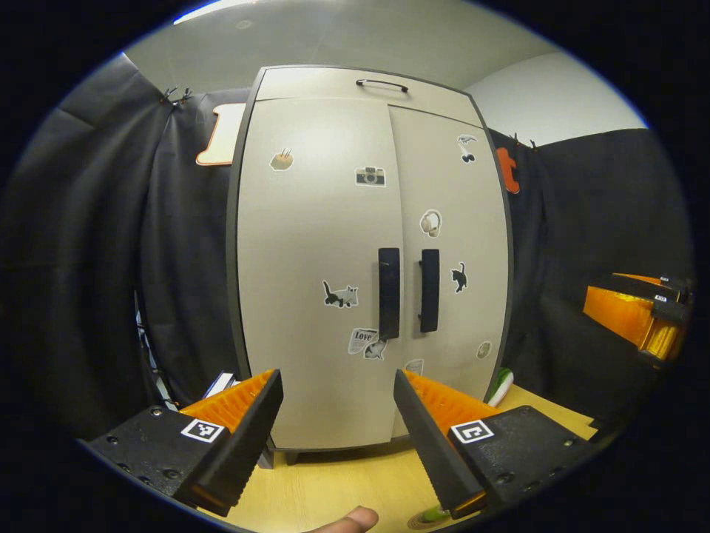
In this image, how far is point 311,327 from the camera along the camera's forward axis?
0.33 metres

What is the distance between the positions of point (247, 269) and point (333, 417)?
1.061 feet

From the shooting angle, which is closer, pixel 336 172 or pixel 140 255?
pixel 336 172

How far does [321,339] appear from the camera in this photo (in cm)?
33.0

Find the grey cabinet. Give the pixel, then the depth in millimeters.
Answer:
(312,244), 323 millimeters

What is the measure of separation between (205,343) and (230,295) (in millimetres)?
479

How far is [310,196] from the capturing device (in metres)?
0.32

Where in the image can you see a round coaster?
[421, 525]

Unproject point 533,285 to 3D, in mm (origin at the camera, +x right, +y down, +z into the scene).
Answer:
(903, 101, 941)

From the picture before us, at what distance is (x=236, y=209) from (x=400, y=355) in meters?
0.36

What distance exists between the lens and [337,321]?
33.4cm

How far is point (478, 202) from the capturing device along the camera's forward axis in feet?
1.28

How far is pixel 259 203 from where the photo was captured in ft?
1.01

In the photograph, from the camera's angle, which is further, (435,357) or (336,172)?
(435,357)

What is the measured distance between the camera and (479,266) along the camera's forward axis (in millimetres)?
395

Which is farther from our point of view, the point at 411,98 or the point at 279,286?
the point at 411,98

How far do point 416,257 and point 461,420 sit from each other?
0.31 meters

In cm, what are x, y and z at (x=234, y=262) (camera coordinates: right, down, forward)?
(-17.1, -0.7, 30.6)

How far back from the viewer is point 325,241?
327 millimetres
